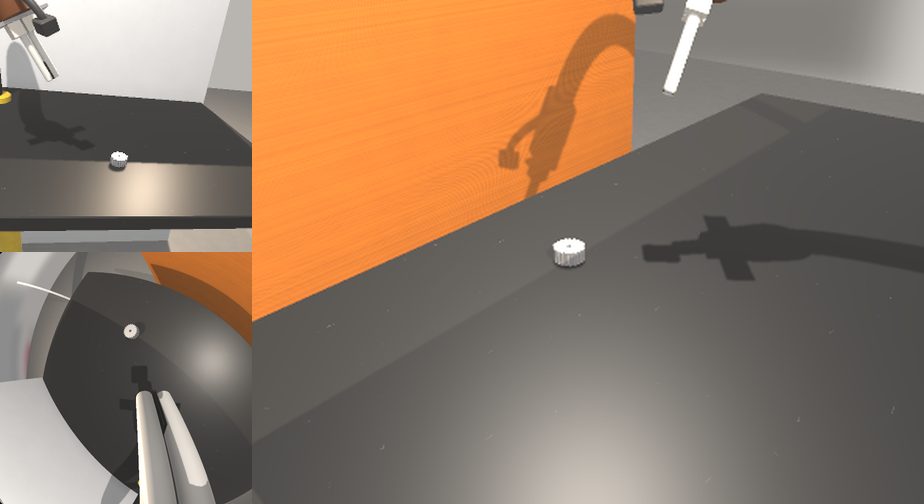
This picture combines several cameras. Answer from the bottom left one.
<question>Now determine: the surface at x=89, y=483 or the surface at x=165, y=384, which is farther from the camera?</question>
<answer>surface at x=89, y=483</answer>
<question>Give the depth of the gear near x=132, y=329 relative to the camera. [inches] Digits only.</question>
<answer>9.9</answer>
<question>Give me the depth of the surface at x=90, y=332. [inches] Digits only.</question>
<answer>13.4</answer>
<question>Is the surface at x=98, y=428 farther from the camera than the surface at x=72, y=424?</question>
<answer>no</answer>
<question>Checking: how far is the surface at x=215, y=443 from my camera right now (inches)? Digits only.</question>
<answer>7.2</answer>
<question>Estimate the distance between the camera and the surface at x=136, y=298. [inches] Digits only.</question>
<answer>9.9</answer>
